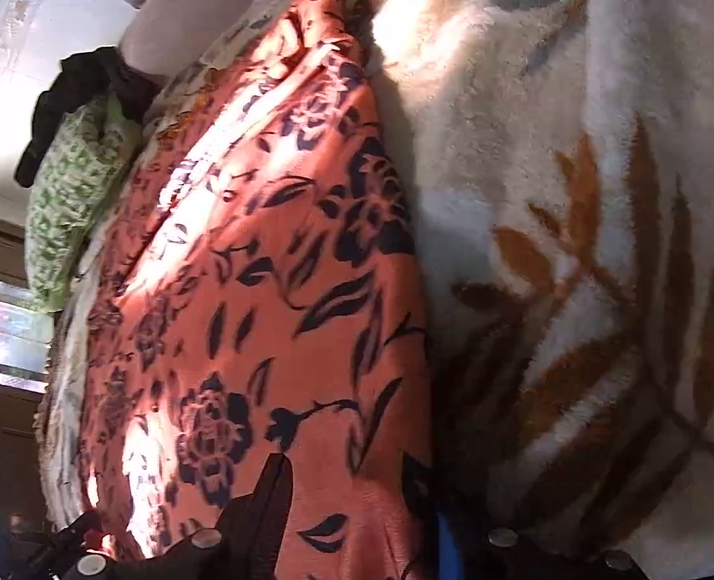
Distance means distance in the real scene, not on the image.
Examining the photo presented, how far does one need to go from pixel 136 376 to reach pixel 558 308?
30.9cm

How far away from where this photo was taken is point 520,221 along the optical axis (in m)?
0.117

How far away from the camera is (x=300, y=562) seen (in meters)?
0.129

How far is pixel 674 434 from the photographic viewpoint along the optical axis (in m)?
0.069

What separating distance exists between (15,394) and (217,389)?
50.25 inches

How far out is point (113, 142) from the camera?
0.587m

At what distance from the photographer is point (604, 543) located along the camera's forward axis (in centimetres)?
7.1

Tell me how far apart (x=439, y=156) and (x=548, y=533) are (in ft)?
0.438

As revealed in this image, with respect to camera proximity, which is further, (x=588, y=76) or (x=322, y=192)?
(x=322, y=192)

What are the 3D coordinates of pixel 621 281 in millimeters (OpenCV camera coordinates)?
(61, -5, 77)

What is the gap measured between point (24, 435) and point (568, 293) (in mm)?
1421

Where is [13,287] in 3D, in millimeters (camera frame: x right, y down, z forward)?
(-1208, -76, 1010)

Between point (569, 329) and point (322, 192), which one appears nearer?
point (569, 329)

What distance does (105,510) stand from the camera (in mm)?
290

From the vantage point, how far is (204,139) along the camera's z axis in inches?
13.00

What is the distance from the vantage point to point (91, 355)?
42.7cm

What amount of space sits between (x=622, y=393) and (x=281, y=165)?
21.9 cm

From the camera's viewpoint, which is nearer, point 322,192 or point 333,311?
point 333,311

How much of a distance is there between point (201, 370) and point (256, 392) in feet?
0.189

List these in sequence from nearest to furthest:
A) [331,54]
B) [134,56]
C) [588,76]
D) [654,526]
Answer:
1. [654,526]
2. [588,76]
3. [331,54]
4. [134,56]

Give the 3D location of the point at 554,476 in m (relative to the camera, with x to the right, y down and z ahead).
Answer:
(0.049, 0.043, 0.080)

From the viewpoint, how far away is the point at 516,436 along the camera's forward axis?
9.3 cm

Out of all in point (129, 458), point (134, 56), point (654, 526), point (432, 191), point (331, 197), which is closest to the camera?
point (654, 526)
